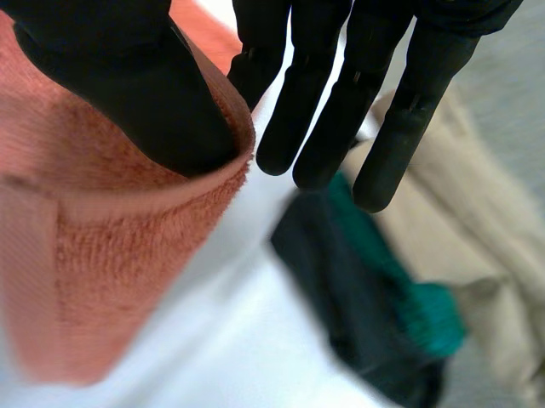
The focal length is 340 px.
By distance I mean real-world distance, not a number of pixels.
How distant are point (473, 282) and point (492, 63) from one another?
43.5 cm

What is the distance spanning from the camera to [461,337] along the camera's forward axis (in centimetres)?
25.2

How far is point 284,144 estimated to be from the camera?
0.434ft

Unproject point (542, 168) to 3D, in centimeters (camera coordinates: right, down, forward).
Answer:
(43.2, -5.1, 52.5)

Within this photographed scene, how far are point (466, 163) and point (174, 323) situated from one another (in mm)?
221

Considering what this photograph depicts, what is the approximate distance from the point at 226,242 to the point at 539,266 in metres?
0.213

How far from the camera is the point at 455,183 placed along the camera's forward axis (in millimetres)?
227

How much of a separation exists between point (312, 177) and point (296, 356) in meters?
0.184

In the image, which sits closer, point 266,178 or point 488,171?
point 488,171

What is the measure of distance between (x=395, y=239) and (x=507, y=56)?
0.446m

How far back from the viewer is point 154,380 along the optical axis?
191 mm

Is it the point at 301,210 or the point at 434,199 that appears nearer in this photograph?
the point at 434,199

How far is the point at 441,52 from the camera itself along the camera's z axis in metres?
0.102

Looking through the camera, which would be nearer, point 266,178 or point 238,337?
point 238,337

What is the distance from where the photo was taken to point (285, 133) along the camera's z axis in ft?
0.432

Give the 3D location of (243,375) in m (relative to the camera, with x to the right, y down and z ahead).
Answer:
(-0.018, 0.118, 0.227)

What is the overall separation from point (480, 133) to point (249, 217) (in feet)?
1.551

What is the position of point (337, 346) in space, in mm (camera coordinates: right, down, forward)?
(57, 121, 278)

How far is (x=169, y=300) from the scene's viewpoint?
8.44 inches

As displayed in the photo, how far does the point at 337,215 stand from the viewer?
0.266 m

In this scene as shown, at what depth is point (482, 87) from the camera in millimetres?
527

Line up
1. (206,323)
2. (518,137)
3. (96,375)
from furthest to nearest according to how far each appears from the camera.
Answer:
(518,137) → (206,323) → (96,375)

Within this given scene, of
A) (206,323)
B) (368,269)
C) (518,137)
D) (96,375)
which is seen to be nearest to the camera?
(96,375)
